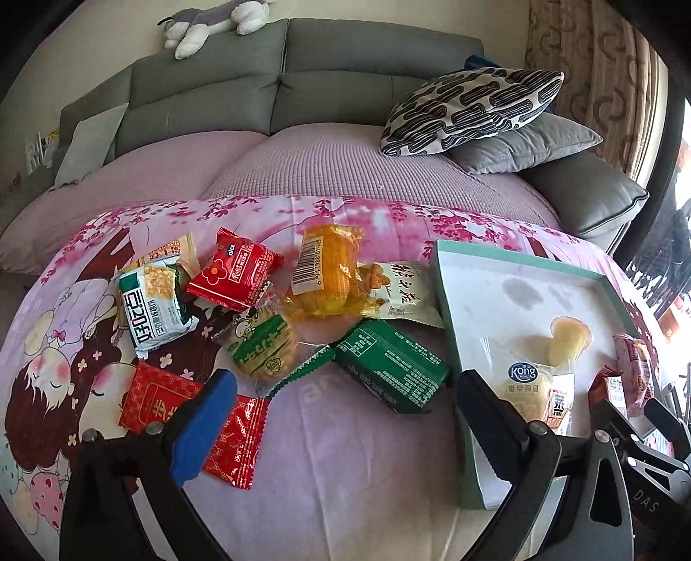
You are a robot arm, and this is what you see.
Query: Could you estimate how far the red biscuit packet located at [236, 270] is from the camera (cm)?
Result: 19.6 cm
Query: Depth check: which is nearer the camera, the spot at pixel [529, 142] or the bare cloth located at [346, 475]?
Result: the bare cloth located at [346, 475]
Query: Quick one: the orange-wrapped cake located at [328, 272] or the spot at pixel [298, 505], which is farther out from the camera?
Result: the orange-wrapped cake located at [328, 272]
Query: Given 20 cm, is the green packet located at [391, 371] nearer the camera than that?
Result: yes
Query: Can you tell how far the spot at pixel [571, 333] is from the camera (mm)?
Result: 164 mm
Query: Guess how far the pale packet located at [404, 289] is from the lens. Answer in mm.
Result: 215 mm
